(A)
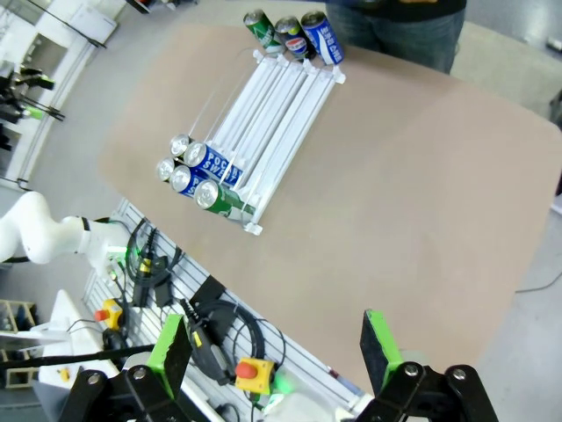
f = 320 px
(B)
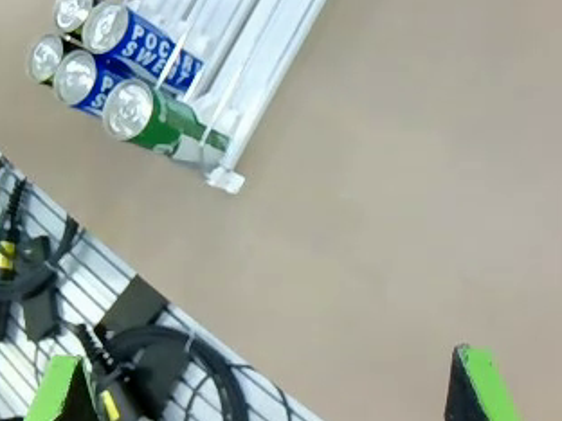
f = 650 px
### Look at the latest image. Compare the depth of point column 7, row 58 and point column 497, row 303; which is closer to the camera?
When point column 7, row 58 and point column 497, row 303 are compared by distance to the camera, the closer is point column 497, row 303.

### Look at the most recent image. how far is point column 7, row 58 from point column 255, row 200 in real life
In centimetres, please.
The direct distance between point column 255, row 200 and point column 7, row 58 works out to 43.9 centimetres.

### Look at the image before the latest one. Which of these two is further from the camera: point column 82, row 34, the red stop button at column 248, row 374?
Of point column 82, row 34 and the red stop button at column 248, row 374, the one sitting further away is point column 82, row 34.

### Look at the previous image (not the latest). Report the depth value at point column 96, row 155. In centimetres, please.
The range from the camera to point column 96, row 155 is 259.3 centimetres.

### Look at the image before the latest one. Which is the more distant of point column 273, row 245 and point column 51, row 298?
Between point column 273, row 245 and point column 51, row 298, the greater distance from the camera belongs to point column 51, row 298.

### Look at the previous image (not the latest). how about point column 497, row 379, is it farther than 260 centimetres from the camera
No.

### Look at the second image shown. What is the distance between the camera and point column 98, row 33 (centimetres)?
The distance from the camera to point column 98, row 33 is 55.3 centimetres.

